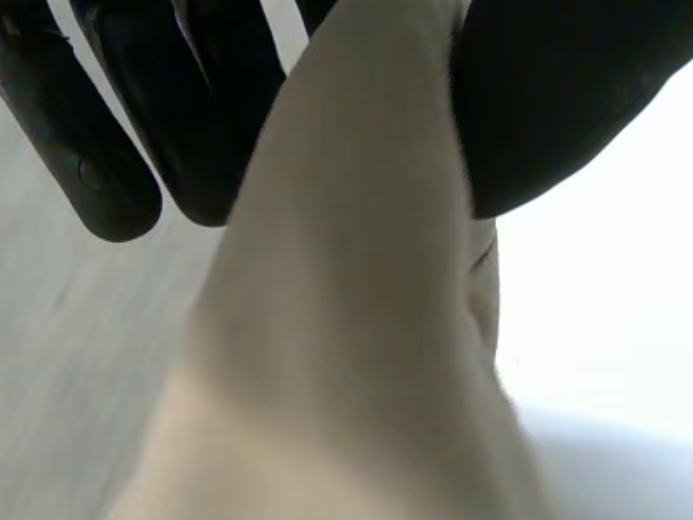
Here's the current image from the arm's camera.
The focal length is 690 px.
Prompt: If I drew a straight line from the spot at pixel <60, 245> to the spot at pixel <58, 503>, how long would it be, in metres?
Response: Estimated: 0.198 m.

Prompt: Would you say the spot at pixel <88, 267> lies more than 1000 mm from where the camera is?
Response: No.

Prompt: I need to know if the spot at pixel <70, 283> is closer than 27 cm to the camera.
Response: No.

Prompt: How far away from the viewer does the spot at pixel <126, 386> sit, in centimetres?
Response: Maybe 54.4 cm.

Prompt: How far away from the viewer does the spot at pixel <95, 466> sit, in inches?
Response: It's about 20.8 in away.

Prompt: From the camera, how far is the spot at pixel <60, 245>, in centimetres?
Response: The spot at pixel <60, 245> sits about 51.7 cm away.

